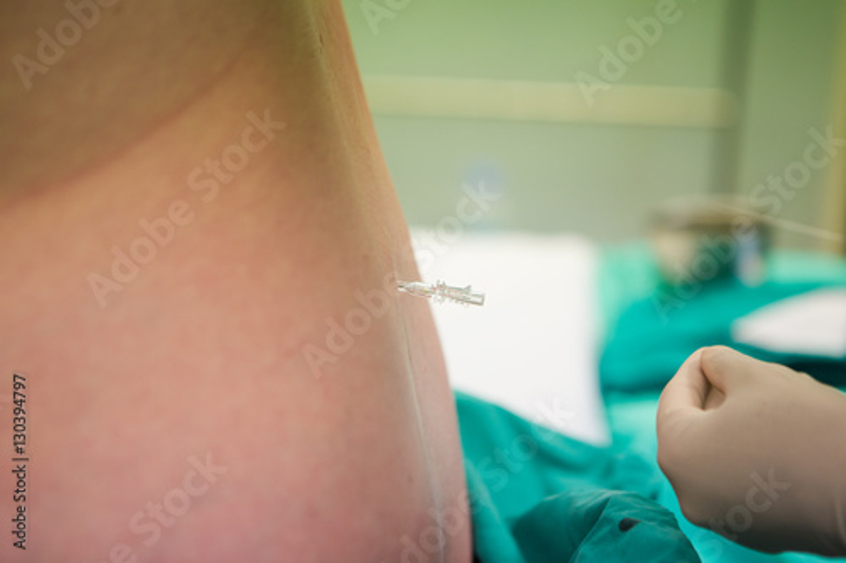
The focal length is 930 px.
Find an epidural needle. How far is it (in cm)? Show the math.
Pixel: (442, 293)
Edges: (396, 286), (483, 298)
Size in pixels = sqrt((483 - 396)**2 + (298 - 286)**2) = 88 px
True size ~ 3.8 cm
Depth = focal length * true size / size in pixels = 930 * 3.8 / 88 = 40.2 cm
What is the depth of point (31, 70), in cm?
37.8
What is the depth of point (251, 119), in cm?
38.7
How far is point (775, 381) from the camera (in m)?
0.346
